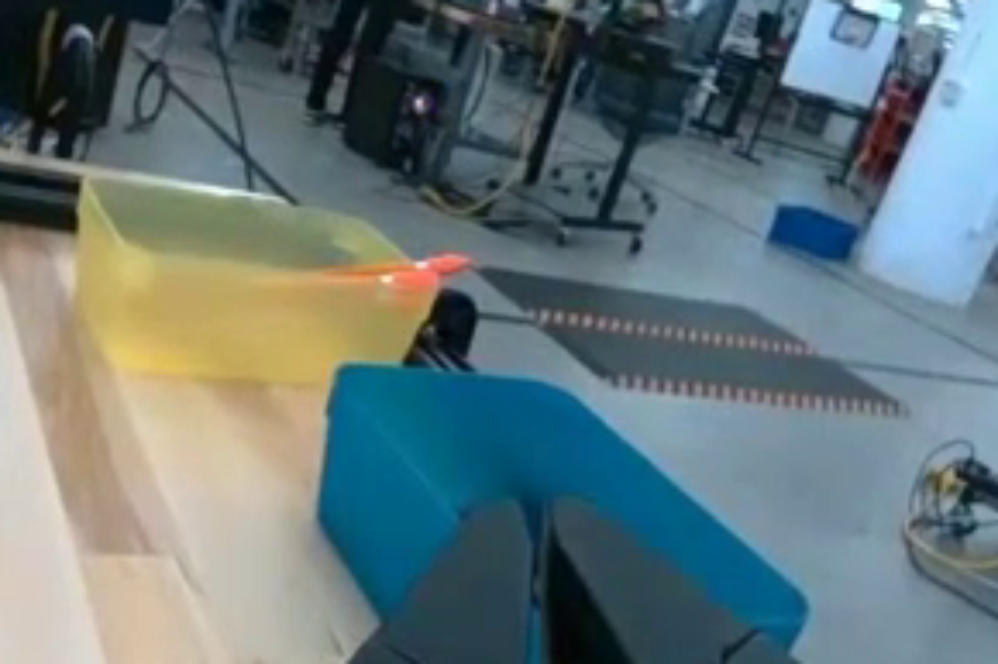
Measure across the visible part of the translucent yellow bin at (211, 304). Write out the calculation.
Physical span ≈ 19.3 cm
Opposite edges: (76, 269), (429, 308)
Span in pixels = √((429 - 76)² + (308 - 269)²) = 355 px
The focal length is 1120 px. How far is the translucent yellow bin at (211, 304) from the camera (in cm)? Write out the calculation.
Distance from the camera = focal length · physical span / span in pixels = 1120 · 19.3 / 355 = 60.9 cm
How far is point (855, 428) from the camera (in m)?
3.713
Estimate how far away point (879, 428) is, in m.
3.783
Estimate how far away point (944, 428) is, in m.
3.990
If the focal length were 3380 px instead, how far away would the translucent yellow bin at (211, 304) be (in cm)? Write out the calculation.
Distance from the camera = focal length · physical span / span in pixels = 3380 · 19.3 / 355 = 183.8 cm
